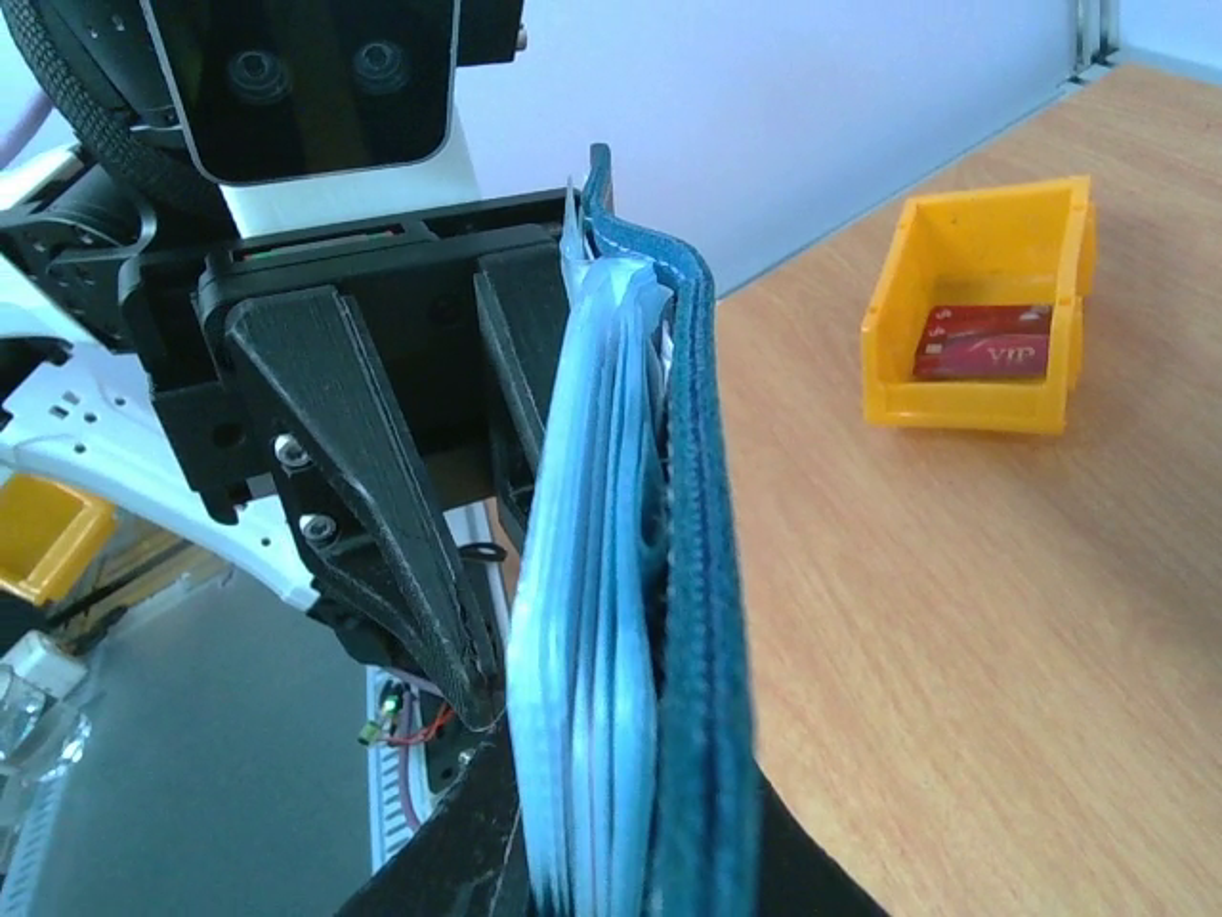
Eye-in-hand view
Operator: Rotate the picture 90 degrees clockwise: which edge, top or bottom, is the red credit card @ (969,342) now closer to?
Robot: Bottom.
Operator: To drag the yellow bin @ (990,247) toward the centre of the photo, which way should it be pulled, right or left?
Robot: Left.
